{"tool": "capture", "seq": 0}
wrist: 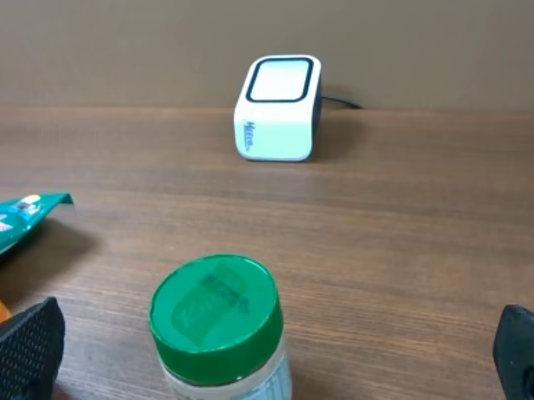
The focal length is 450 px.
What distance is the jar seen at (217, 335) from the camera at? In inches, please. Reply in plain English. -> Close to 8.0 inches.
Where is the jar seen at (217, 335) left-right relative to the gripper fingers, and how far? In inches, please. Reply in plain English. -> Approximately 1.1 inches to the left.
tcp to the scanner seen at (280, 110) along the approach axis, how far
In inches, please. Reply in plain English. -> Around 16.1 inches to go.
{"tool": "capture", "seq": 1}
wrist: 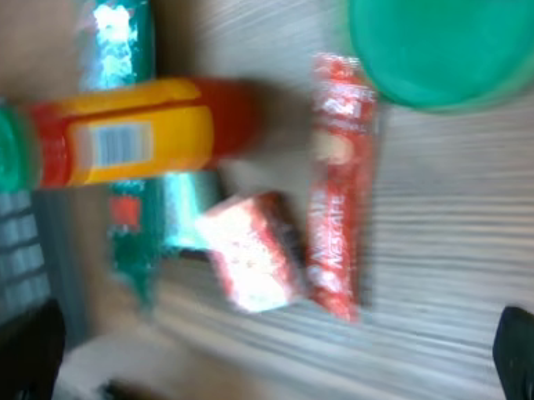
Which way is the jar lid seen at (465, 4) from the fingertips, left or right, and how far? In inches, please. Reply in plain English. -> Roughly 2.0 inches to the right for the jar lid seen at (465, 4).
